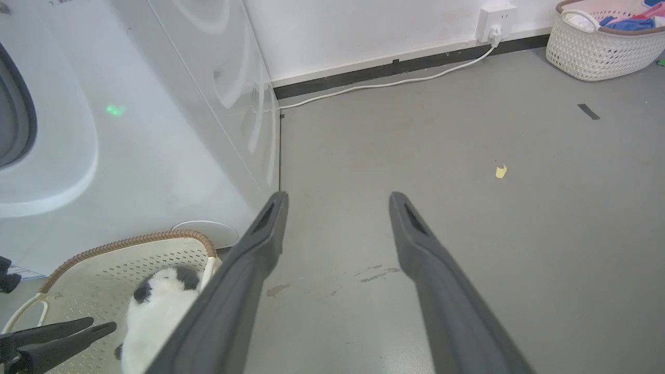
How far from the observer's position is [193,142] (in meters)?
0.294

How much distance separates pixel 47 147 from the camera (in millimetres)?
298

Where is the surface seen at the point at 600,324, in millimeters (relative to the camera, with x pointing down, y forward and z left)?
(217, 359, -412)

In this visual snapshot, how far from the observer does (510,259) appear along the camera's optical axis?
17.48 inches

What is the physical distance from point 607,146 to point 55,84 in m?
0.967

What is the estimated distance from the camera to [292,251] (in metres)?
0.514

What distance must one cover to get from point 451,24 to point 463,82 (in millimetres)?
172

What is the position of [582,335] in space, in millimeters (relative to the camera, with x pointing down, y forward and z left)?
(229, 357, -380)

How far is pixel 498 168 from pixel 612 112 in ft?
1.232

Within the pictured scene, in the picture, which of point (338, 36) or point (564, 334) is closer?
point (564, 334)

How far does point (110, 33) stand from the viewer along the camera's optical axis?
200mm

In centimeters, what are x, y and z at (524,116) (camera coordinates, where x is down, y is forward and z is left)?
(-17.6, 64.5, -50.6)

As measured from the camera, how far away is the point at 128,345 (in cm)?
32.9

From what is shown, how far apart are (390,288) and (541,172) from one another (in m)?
0.421

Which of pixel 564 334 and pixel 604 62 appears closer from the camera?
pixel 564 334

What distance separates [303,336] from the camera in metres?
0.417

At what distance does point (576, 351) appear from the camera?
0.347 m

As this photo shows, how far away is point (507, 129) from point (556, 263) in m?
0.345

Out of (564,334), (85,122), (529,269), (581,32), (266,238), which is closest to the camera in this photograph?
(266,238)

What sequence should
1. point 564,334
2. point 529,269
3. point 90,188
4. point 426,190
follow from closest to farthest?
point 90,188, point 564,334, point 529,269, point 426,190

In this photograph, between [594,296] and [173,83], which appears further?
[594,296]

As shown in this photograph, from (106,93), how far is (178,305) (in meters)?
0.295

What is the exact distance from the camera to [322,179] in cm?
62.1
